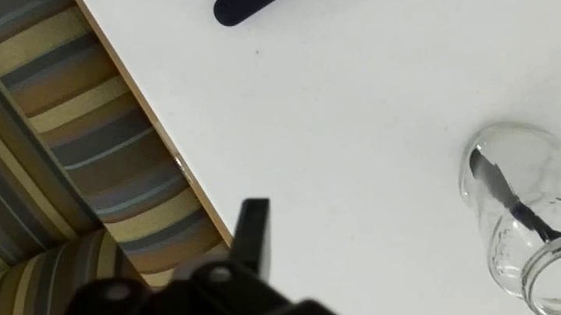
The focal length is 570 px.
1. Tell me which of pixel (543, 243) and pixel (16, 4) is more distant from the lens.
Pixel (16, 4)
2. Which is closer to the camera if you compare pixel (140, 92) and pixel (17, 178)?
Pixel (140, 92)
3. how far between pixel (17, 178) and pixel (16, 4)
355 mm
4. How much distance separates the camera from pixel (308, 71)?
467 mm
5. please estimate depth for pixel (309, 44)
458 mm
6. How long would a straight line from pixel (503, 139) to pixel (308, 71) be?
167 mm
7. Along the viewing direction, how far away is pixel (503, 139)?
450 mm
8. Report the point-to-point distance between pixel (140, 92) and pixel (543, 243).
342 mm
